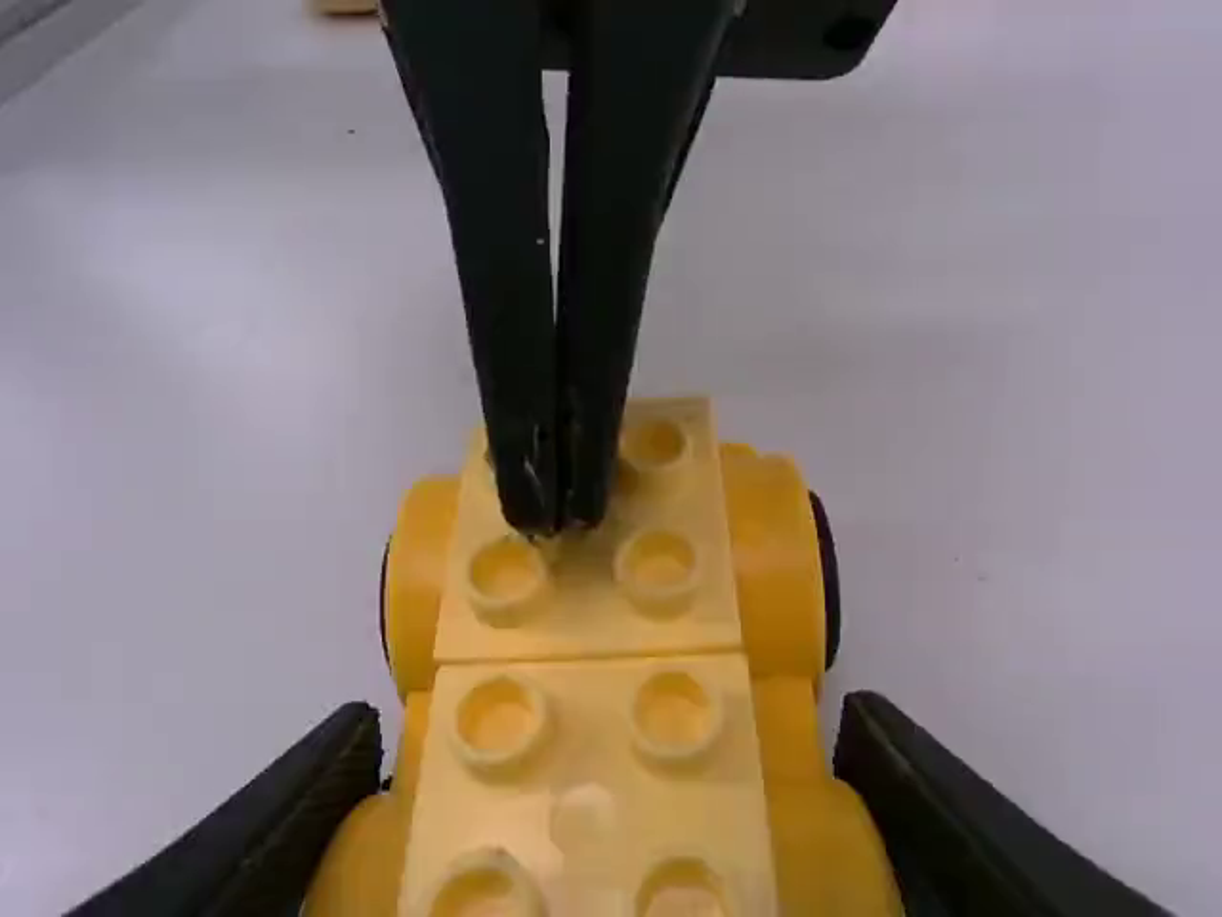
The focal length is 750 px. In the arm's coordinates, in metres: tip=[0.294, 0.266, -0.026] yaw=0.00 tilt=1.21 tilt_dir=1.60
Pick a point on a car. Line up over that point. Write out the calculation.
Car: at (583, 734)
Going straight down, the gripper lands at: (618, 741)
Error right in the picture ≈ -0.002 m
Error up in the picture ≈ -0.009 m
Picture right, in the arm's axes = (cos(yaw), sin(yaw)) = (cos(0.00), sin(0.00)) = (1.000, 0.000)
Picture up, in the arm's axes = (-sin(yaw), cos(yaw)) = (0.000, 1.000)
Move = error right × picture right + error up × picture up = -0.002 × (1.000, 0.000) + (-0.009) × (0.000, 1.000) = (-0.002, -0.009) m
Target = tip + move = (0.294, 0.266) + (-0.002, -0.009) = (0.292, 0.257) m
Distance to move = √((-0.002)² + (-0.009)²) = 0.009 m
Lined up before the move (within 0.02 m)? 0.009 < 0.02, so yes
